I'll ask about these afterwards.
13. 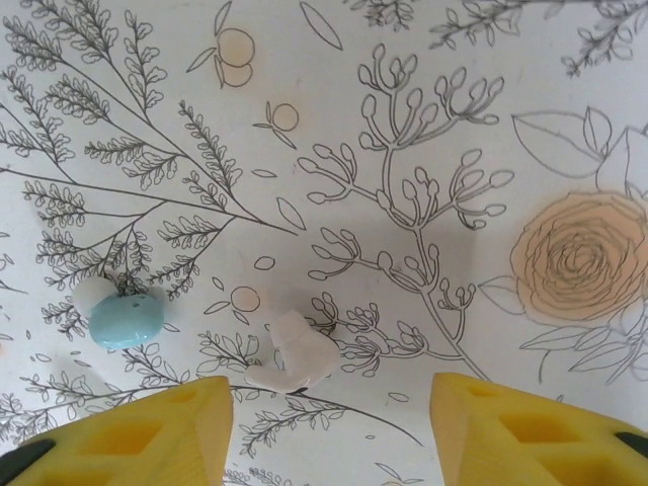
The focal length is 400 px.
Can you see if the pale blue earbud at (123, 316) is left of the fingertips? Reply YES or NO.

YES

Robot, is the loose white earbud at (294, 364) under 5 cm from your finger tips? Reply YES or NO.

YES

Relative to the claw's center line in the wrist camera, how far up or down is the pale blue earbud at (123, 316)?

0.5 cm up

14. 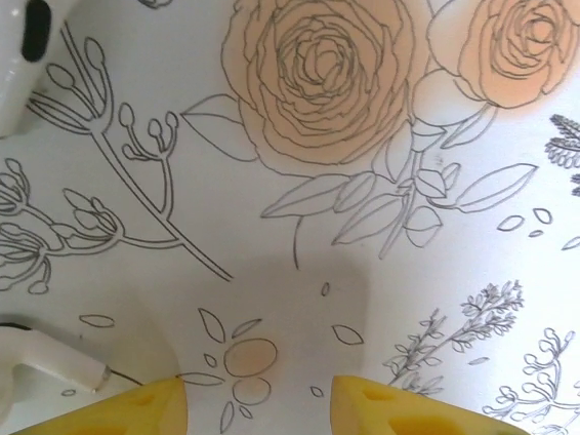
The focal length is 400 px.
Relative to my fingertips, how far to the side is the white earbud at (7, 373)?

5.3 cm to the left

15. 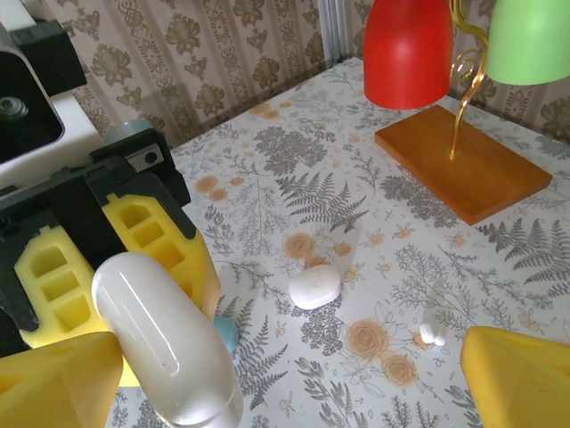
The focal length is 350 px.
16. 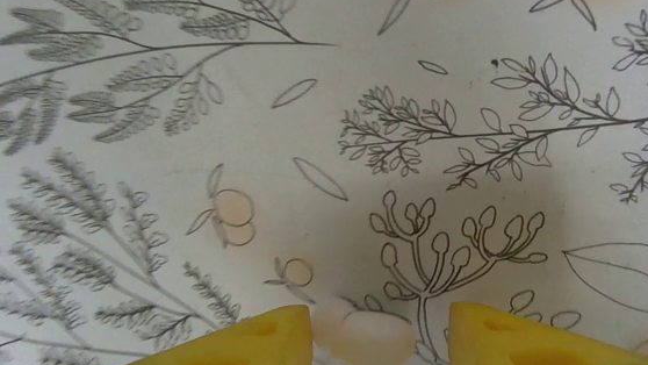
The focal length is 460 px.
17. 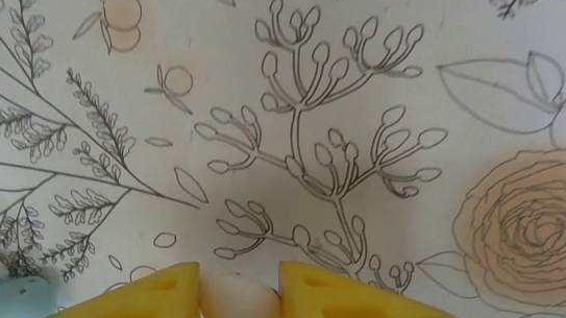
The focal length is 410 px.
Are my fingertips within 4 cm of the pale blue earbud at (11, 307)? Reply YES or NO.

NO

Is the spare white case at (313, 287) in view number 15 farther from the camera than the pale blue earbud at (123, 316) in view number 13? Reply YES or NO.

YES

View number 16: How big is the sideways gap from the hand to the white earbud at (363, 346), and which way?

0.4 cm to the left

